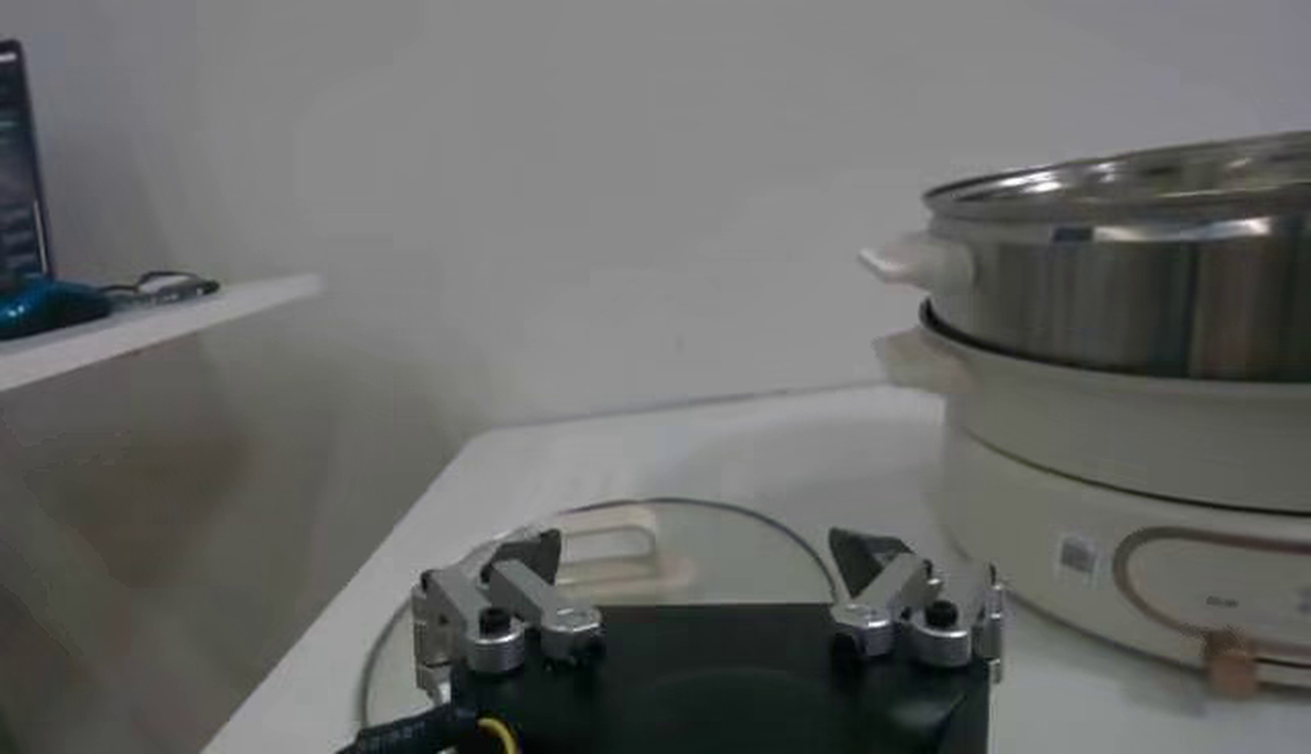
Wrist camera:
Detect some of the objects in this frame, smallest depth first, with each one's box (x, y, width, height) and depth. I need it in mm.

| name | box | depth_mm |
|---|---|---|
| stainless steel steamer pot | [862, 131, 449, 252] | 252 |
| white electric cooker | [860, 131, 451, 564] | 277 |
| blue computer mouse | [0, 279, 111, 61] | 455 |
| black cable | [98, 270, 123, 39] | 579 |

